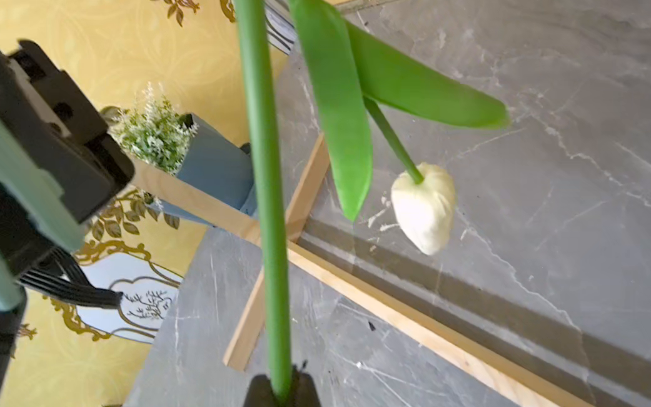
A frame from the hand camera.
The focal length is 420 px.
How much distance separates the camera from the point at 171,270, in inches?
about 29.1 in

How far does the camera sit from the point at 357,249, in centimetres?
about 42.4 cm

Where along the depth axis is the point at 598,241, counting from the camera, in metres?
about 0.285 m

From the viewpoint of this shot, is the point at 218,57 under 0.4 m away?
no

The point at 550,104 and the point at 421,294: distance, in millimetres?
about 167 mm

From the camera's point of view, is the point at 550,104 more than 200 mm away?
yes

